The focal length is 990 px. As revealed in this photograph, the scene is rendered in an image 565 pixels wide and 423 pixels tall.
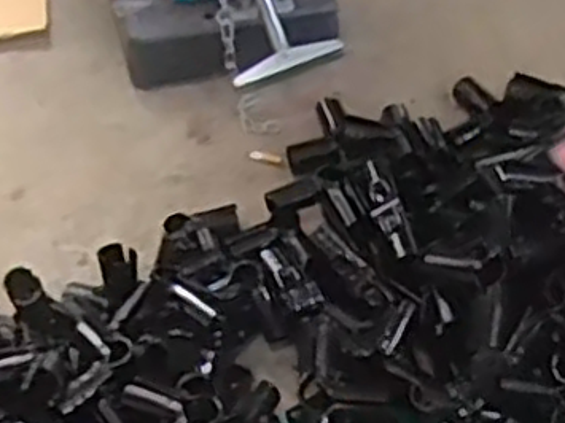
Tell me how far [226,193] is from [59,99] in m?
0.249

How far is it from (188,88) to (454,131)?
31.1 centimetres

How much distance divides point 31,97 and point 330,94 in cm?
34.8

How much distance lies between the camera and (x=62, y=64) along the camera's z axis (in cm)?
121.1

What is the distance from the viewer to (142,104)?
1.165 m

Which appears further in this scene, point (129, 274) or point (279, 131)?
point (279, 131)

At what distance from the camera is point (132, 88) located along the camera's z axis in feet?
3.874

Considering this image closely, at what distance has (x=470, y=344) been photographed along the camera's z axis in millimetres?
842

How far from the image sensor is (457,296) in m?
0.859

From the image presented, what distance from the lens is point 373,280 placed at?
0.912 meters

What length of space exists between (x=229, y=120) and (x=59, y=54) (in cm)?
24.2

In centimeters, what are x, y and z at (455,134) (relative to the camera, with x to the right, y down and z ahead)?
(19.3, -8.5, 110.2)

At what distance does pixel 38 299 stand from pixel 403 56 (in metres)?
0.539

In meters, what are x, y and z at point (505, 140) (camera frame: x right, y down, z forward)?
(0.232, -0.074, 1.029)

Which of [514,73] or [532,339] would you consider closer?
[532,339]

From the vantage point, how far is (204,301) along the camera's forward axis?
35.25 inches

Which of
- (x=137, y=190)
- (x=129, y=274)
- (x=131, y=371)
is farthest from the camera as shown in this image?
(x=137, y=190)

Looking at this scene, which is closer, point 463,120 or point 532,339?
point 532,339

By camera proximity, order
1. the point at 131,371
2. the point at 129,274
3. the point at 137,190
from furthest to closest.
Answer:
the point at 137,190 → the point at 129,274 → the point at 131,371

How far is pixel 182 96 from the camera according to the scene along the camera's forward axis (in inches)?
45.68

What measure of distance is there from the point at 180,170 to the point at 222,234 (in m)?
0.128

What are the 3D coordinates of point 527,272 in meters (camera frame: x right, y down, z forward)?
(0.206, 0.052, 0.824)

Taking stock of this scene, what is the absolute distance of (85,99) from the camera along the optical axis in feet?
3.852
